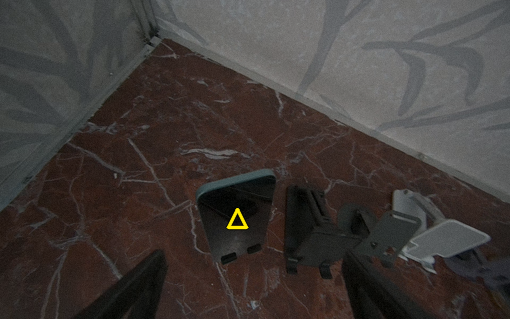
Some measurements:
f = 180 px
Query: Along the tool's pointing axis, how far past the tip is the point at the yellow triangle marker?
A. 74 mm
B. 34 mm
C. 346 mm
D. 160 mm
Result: A. 74 mm
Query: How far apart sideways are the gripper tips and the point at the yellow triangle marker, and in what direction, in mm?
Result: left 15 mm
